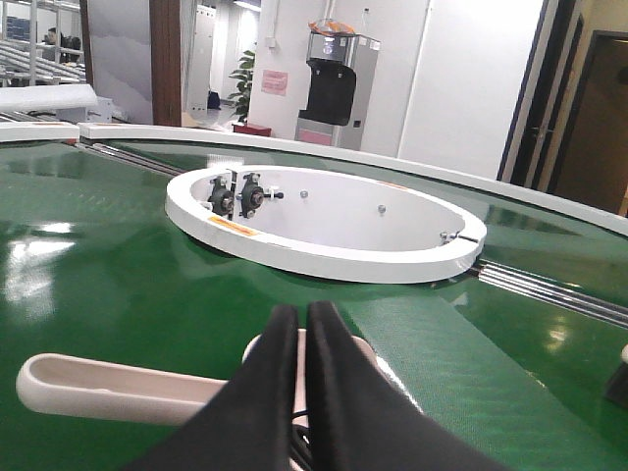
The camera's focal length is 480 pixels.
Operator: Tell me how far into the scene pixel <544, 455> sits, measured from the camera. Report lengths in centimeters. Tell me briefly.
Robot: 38.3cm, roughly.
Operator: At what distance from the camera does pixel <556, 353> appear, in centimeters? Answer in a sentence.
Robot: It's 55.2cm away.
Operator: Estimate the camera's range to pixel <494, 50>. Report lengths in centimeters. Tell me briefly.
Robot: About 335.7cm.
Operator: Measure the straight-line distance from pixel <178, 385> to pixel <556, 353>. Report lengths in centimeters. Tell me briefly.
Robot: Estimated: 45.6cm.
Operator: Does pixel <589, 359> lie farther from the camera than pixel <178, 385>? Yes or no?
Robot: yes
Operator: Which is nearer in depth, pixel <328, 210> or pixel <273, 242>? Tell me briefly.
Robot: Going with pixel <273, 242>.
